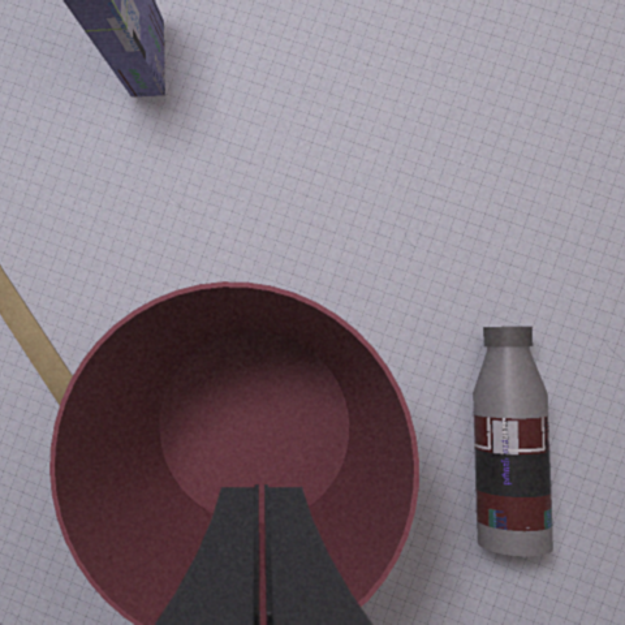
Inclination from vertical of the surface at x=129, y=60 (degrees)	0
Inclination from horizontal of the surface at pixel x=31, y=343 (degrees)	0
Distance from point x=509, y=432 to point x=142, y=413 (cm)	23.3
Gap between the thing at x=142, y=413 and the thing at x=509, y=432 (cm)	7.1
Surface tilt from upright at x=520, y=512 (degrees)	83
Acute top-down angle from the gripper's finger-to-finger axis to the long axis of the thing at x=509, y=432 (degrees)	90
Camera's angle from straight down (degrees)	2
